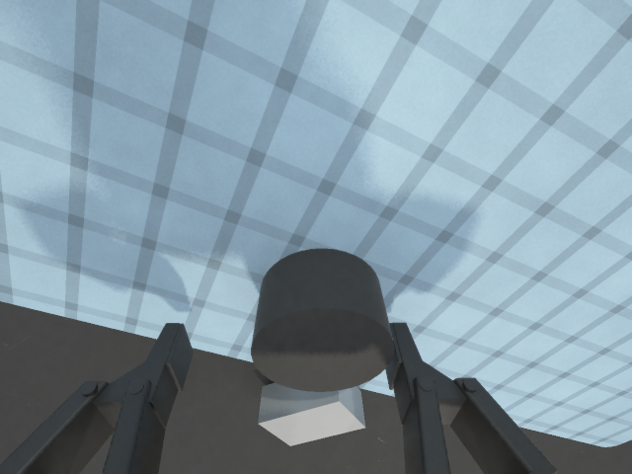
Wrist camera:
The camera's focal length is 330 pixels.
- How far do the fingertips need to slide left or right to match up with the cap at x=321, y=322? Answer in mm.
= 13 to the right
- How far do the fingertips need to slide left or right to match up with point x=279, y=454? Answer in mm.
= 15 to the left
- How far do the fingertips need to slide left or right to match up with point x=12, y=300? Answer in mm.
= 119 to the left
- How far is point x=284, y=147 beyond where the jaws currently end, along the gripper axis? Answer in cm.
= 1.5
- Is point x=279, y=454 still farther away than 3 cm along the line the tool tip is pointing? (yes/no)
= No
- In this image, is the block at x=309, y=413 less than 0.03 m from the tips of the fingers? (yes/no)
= No
